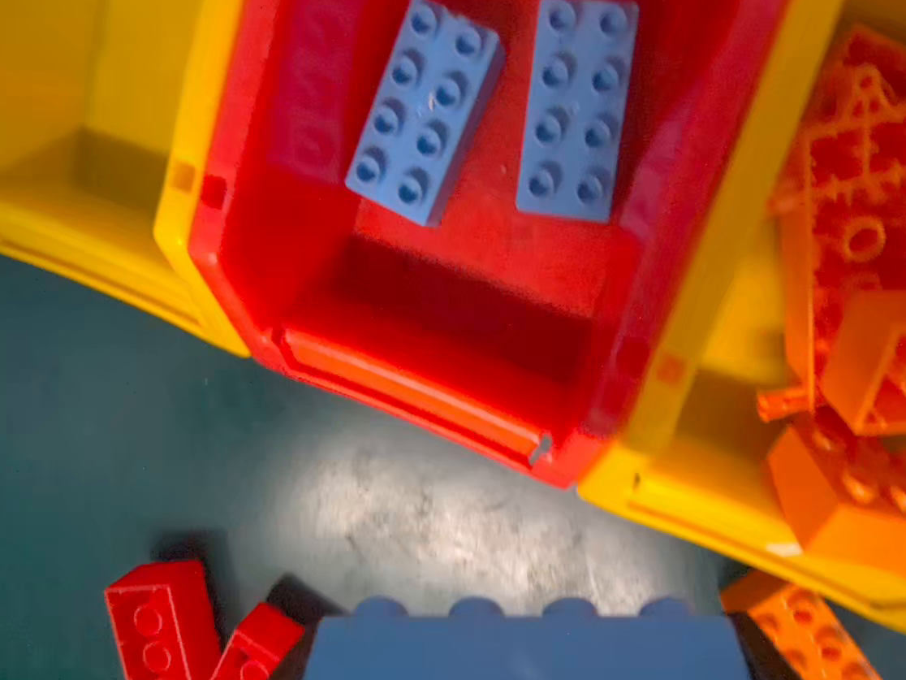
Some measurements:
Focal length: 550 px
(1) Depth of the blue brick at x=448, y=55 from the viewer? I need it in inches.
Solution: 7.0 inches
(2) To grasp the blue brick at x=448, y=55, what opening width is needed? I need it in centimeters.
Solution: 3.4 centimeters
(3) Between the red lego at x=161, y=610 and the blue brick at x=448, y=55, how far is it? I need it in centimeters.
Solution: 23.7 centimeters
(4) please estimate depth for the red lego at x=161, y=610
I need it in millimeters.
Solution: 231 millimeters
